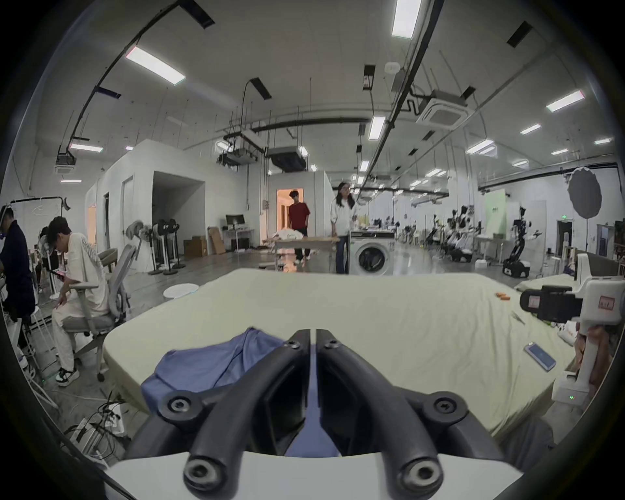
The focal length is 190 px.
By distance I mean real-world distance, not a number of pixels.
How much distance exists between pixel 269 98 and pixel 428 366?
727.0cm

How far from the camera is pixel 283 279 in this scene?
116.9 centimetres

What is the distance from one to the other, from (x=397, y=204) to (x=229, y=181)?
24.585 ft

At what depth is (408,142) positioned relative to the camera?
7.403 meters

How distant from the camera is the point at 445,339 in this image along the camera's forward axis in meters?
0.468

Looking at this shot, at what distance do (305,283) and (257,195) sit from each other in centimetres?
648.3

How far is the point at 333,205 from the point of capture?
2.929 m

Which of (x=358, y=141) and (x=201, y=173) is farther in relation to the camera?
(x=358, y=141)

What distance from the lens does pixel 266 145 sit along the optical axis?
5254mm

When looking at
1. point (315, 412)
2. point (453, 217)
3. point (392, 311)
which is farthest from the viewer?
point (453, 217)

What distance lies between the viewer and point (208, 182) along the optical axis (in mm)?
5023

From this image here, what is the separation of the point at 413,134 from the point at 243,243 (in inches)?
345.33

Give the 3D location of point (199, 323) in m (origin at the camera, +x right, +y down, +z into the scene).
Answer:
(-0.429, 0.277, 0.576)

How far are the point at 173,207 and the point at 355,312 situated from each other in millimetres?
6939

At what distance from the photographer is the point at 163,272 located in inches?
120.08

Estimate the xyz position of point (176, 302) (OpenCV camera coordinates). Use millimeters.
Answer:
(-653, 251, 702)

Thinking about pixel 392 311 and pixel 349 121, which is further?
pixel 349 121

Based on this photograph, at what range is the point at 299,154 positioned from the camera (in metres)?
5.933

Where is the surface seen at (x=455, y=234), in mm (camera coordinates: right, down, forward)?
(4248, -462, 4421)

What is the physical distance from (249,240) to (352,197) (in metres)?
4.750

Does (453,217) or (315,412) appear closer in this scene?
(315,412)

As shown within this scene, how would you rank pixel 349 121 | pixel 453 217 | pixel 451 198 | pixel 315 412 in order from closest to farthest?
pixel 315 412 → pixel 349 121 → pixel 453 217 → pixel 451 198

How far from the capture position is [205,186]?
489.8 centimetres
